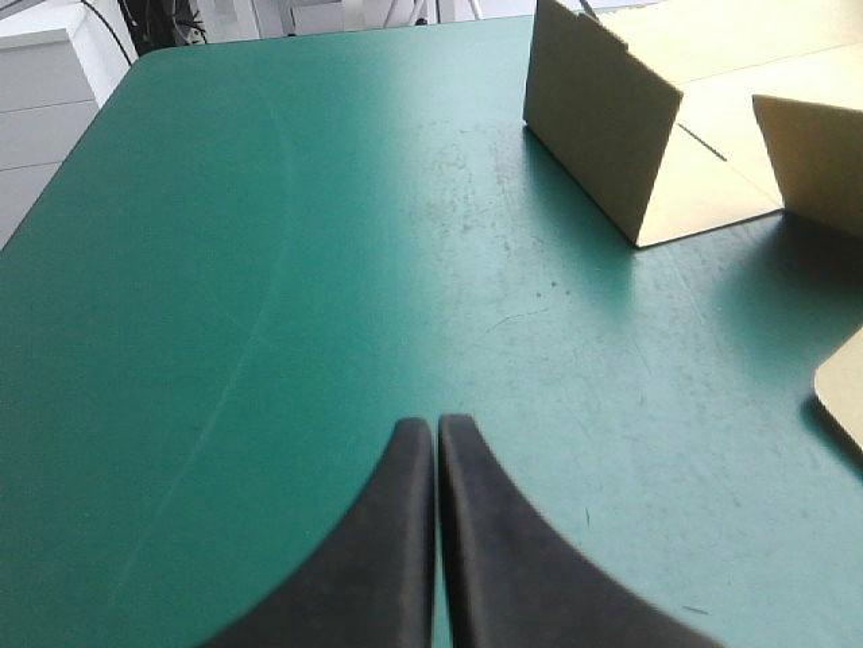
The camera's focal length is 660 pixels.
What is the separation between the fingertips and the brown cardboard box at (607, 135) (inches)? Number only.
13.5
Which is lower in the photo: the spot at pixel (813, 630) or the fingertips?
the spot at pixel (813, 630)
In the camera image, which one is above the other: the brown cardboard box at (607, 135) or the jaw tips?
the brown cardboard box at (607, 135)
